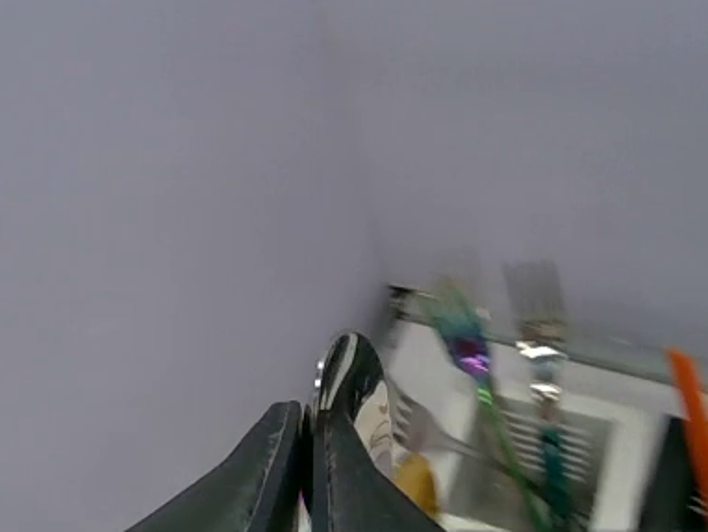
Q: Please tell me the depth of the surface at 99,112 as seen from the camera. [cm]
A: 32.3 centimetres from the camera.
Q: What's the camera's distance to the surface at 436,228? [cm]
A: 56.1 centimetres.
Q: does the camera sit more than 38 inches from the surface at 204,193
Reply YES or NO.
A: NO
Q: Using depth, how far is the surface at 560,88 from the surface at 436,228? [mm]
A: approx 163 millimetres
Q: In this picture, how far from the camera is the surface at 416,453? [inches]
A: Maybe 14.1 inches.
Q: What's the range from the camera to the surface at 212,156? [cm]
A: Somewhere near 39.7 centimetres.
